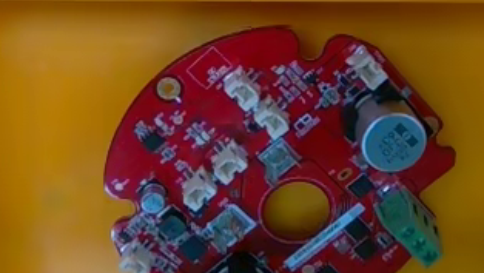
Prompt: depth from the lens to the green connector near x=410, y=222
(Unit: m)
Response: 0.157 m

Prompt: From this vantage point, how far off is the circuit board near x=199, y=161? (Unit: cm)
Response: 16.3 cm

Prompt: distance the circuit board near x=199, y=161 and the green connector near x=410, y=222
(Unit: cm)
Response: 5.8 cm

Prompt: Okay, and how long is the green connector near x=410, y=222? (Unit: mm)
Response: 19 mm

